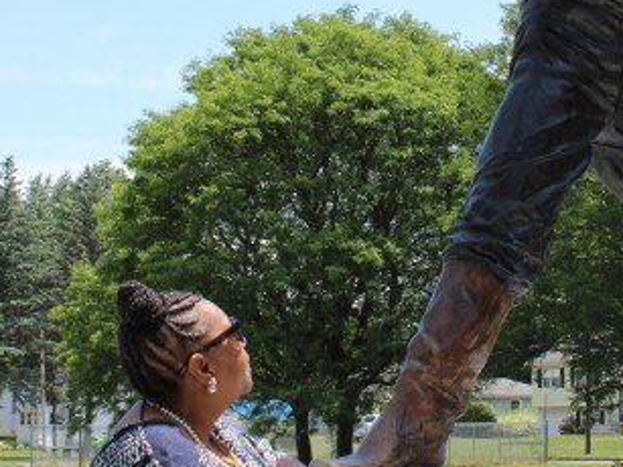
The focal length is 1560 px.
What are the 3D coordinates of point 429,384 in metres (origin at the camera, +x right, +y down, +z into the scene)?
(0.36, 0.46, 4.78)

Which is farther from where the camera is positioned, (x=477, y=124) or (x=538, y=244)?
(x=477, y=124)

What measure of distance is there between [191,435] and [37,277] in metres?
66.7

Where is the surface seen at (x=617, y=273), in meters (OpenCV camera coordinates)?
(6.10, 0.80, 30.95)

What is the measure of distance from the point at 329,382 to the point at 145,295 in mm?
29879

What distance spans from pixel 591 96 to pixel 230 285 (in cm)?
2842

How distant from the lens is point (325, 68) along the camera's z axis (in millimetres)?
35558

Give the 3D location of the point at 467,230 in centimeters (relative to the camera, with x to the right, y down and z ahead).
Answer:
(49, -1, 490)

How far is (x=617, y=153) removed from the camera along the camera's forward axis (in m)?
5.26

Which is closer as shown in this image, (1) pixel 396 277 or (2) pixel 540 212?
(2) pixel 540 212

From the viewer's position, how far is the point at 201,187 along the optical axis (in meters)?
34.8

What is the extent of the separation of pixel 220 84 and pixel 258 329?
5.86 metres

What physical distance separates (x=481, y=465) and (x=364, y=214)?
6703 mm

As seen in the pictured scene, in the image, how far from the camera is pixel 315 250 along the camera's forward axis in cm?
3299

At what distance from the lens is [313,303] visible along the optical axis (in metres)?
34.5

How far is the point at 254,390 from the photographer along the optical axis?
33.7 metres

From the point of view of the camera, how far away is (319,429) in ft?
129

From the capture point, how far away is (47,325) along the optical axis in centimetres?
7101

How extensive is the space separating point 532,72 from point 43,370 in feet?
223

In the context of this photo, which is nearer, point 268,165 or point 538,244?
point 538,244

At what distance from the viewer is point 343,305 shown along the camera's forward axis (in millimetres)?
34451
